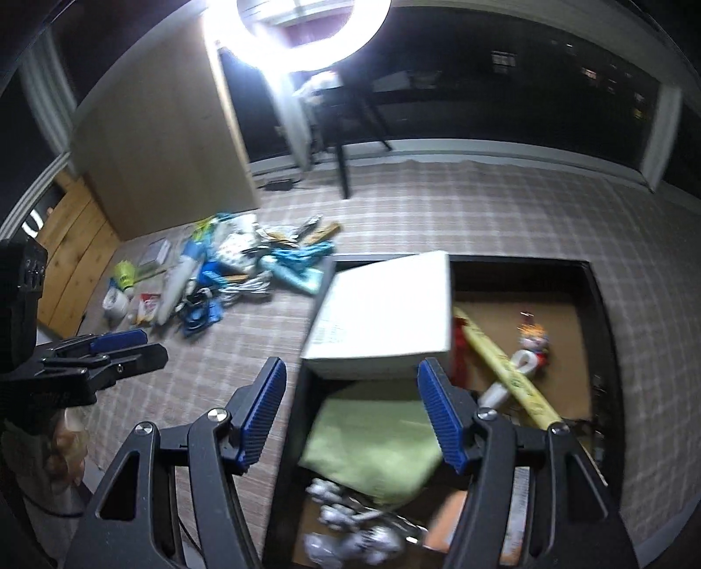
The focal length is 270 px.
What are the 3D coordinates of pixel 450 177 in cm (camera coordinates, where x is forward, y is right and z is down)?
(42.3, 17.4, -20.1)

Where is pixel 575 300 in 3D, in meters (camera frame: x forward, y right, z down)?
(0.247, 0.275, 0.011)

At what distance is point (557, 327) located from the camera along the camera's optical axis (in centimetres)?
24.1

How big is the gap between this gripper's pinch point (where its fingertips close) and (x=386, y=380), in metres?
0.095

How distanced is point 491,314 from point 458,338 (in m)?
0.078

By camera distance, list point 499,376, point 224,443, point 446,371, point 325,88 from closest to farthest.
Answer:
point 224,443, point 446,371, point 499,376, point 325,88

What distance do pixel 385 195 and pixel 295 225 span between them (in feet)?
0.510

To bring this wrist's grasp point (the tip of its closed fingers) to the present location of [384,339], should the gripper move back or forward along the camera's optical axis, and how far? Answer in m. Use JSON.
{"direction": "forward", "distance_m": 0.073}

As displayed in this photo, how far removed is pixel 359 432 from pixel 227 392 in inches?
7.12

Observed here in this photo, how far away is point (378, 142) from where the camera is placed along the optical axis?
1.604ft

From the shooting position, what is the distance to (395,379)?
209 millimetres

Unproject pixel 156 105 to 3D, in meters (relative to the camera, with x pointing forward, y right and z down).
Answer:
(0.323, -0.380, -0.364)

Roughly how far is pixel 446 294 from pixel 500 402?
0.366 feet

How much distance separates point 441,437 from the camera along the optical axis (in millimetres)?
80

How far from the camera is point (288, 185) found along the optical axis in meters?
0.493

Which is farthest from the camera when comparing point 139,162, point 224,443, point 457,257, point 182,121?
point 139,162

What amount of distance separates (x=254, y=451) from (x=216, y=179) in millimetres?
511

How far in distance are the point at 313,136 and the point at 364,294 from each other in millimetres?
397

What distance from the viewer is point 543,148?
408 millimetres

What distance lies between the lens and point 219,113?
13.62 inches

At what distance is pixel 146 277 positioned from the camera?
0.455m

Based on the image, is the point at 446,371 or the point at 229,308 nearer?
the point at 446,371

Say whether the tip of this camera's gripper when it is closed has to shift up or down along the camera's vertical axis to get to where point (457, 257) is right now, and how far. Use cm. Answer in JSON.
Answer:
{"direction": "up", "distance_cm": 7.3}

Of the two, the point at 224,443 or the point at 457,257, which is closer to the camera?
the point at 224,443

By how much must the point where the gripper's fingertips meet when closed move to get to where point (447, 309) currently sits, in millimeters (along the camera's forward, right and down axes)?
(69, 72, -23)

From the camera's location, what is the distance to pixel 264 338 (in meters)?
0.317
